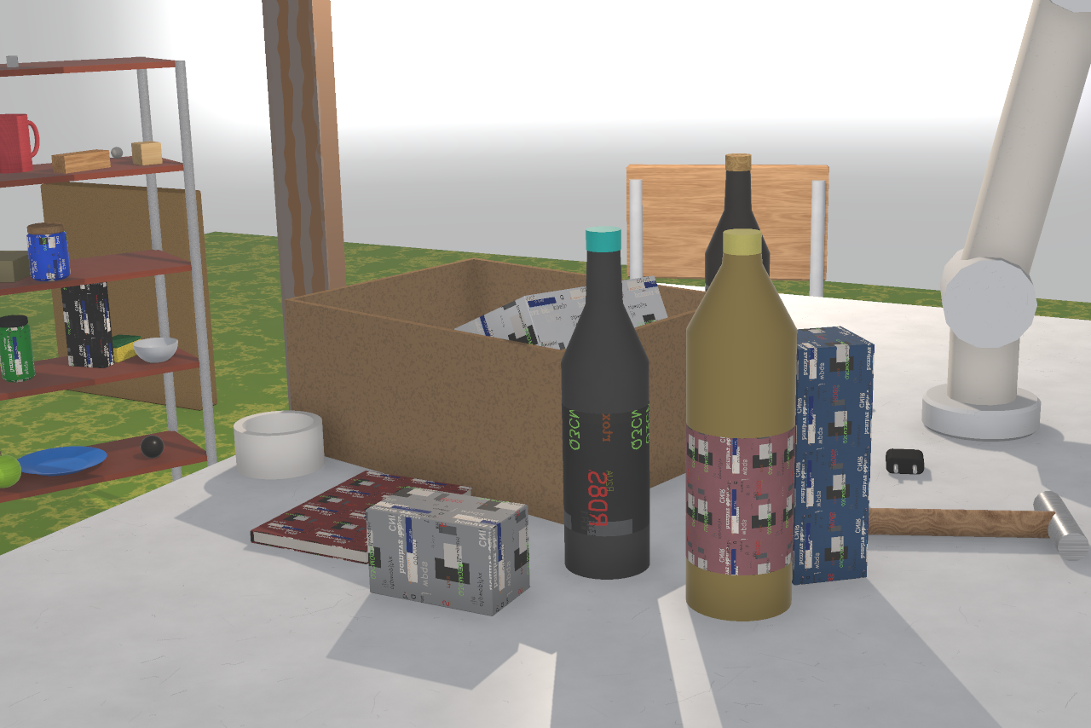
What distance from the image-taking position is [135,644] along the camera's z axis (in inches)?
47.64

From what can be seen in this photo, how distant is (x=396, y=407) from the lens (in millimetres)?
1576

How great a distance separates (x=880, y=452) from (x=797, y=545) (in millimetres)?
391

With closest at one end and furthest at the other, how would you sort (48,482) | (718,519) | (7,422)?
(718,519), (48,482), (7,422)

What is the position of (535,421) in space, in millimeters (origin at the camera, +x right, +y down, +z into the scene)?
(-9, 55, 1447)

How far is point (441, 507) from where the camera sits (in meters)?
1.28

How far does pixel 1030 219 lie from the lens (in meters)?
1.63

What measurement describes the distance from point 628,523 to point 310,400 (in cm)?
49.7

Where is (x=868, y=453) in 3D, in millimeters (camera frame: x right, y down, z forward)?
(272, 75, 1281)

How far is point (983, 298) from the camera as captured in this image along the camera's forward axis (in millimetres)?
1642

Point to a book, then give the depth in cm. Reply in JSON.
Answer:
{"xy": [339, 517], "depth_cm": 144.8}

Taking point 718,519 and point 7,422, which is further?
point 7,422

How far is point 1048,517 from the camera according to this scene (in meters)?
1.38

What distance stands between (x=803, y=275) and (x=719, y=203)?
232 millimetres

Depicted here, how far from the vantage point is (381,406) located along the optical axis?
1.59 meters

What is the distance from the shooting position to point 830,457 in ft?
4.18

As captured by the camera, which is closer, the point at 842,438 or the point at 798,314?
the point at 842,438

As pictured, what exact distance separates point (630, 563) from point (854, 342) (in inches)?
10.68
